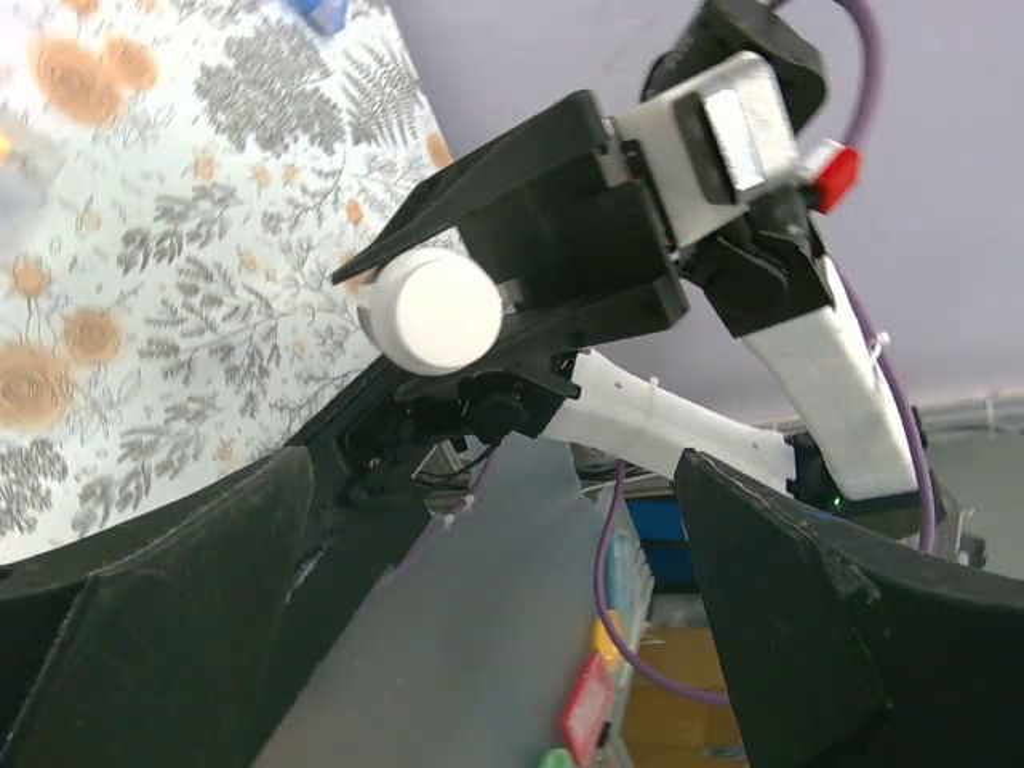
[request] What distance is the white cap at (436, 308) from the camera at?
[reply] 22.0 cm
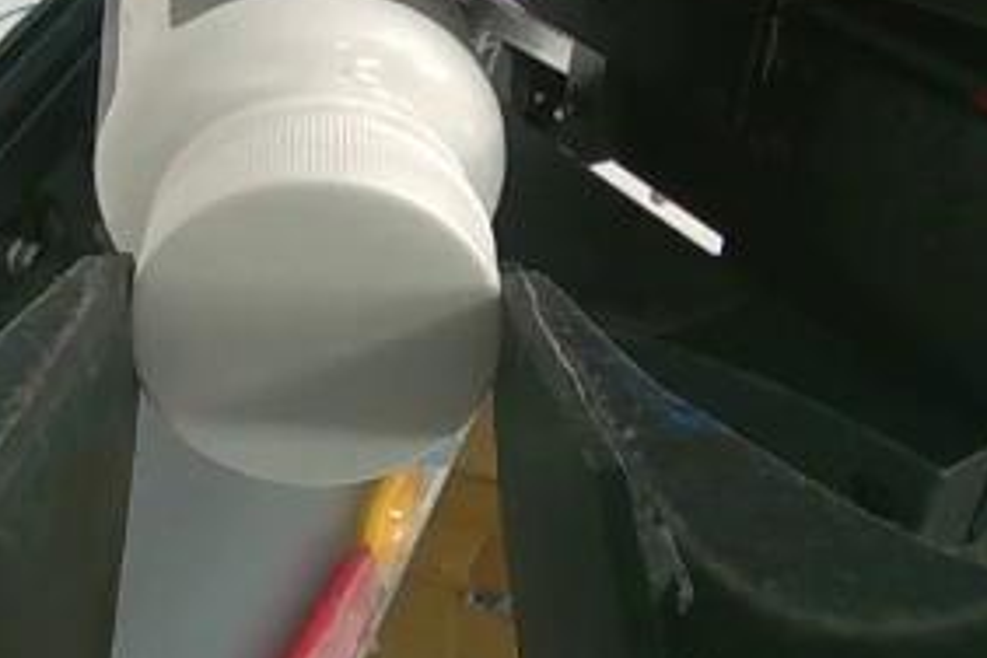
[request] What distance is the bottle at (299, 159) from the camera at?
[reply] 13.3 cm
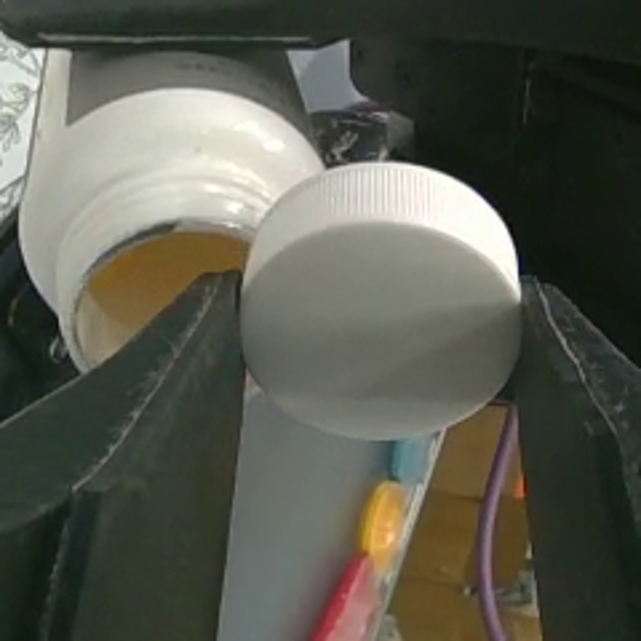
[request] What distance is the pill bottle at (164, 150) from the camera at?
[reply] 15.2 cm
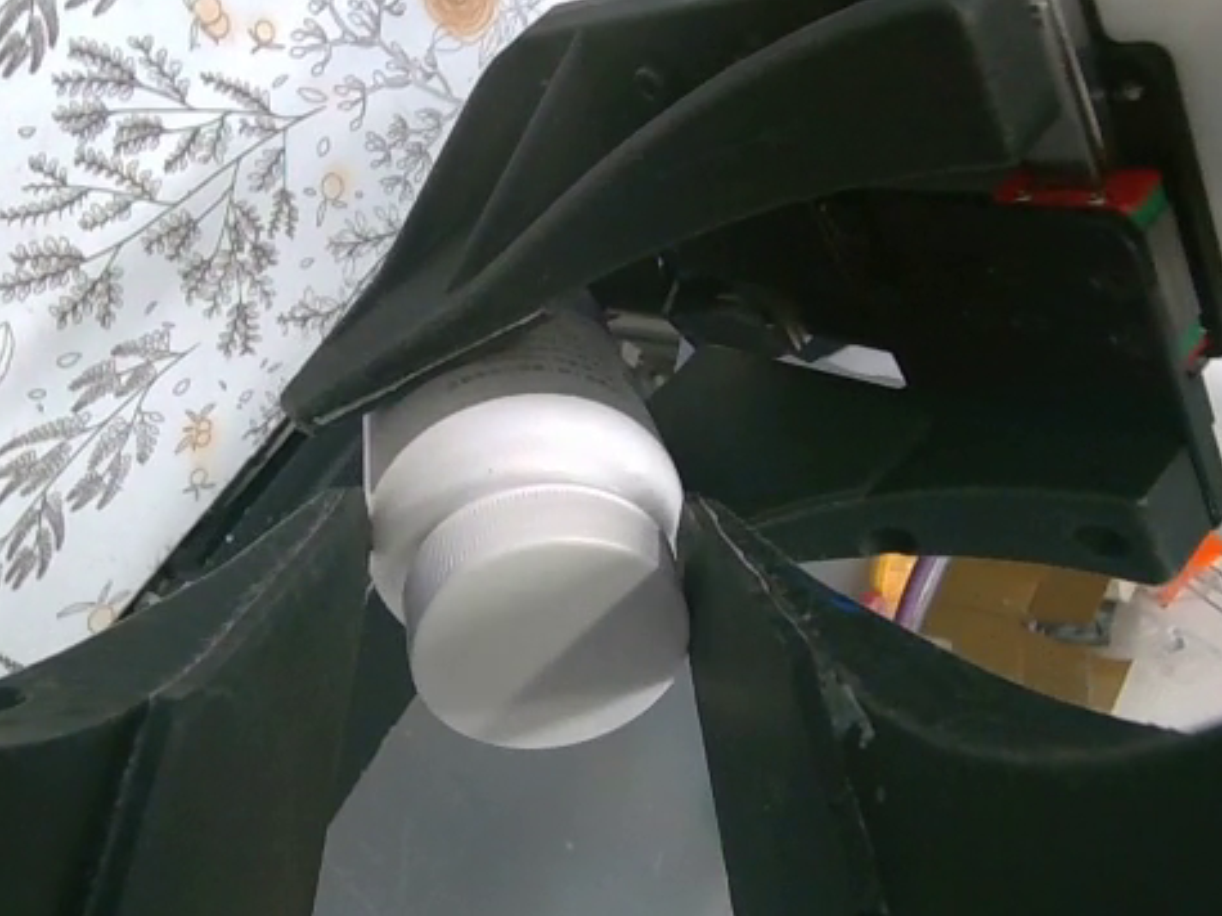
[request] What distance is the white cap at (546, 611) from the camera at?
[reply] 13.2 cm
